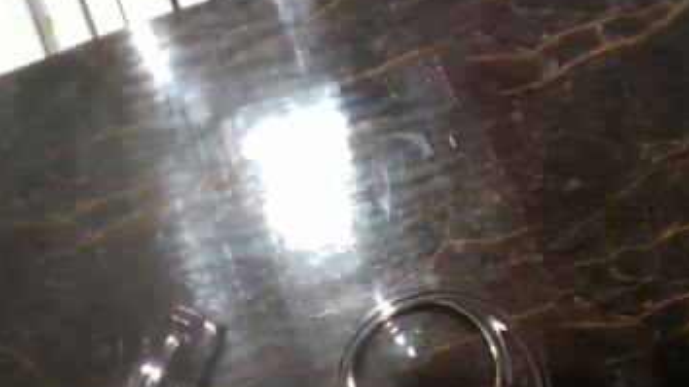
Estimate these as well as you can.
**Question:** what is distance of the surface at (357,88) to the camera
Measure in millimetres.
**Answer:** About 464mm

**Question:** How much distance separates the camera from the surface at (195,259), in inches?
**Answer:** About 18.0in

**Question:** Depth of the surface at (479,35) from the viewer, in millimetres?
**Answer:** About 466mm

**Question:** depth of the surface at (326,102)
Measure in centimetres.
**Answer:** About 46.4cm

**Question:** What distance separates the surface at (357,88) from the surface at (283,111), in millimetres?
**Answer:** About 41mm

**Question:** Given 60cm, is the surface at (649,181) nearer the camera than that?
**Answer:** Yes

